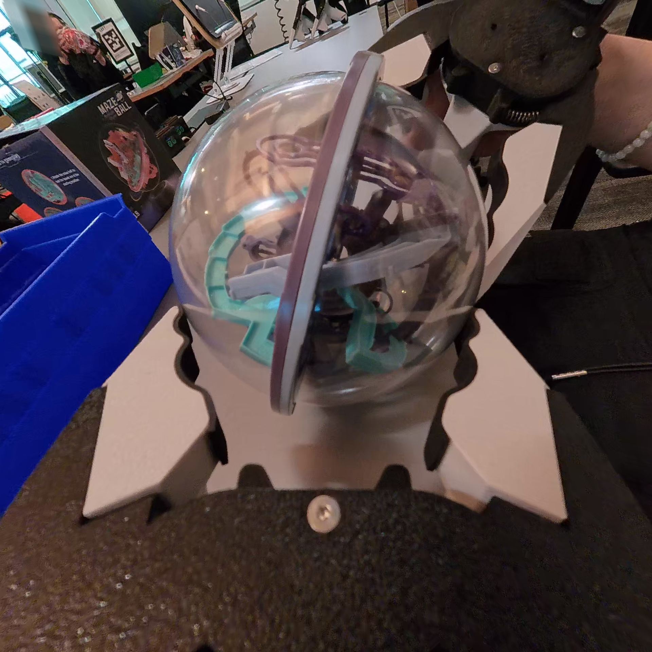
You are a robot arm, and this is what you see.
Q1. How far do you reckon point 377,389 is from point 65,318, in millimetres? Tell me briefly.
A1. Around 270 millimetres, point to point.

Q2. Of point 35,127 and point 342,1, which has the smaller depth? Tell me briefly.
A2. Point 35,127.

Q3. I need the depth offset of point 348,51 relative to point 377,389, please. Give it in millimetres. Tell me briefly.
A3. By about 737 millimetres.

Q4. Determine whether point 65,318 or point 187,45 is closer to the camera. Tell me briefly.
A4. Should be point 65,318.

Q5. Under 27 millimetres from the camera, point 571,473? (yes/no)
A5. No

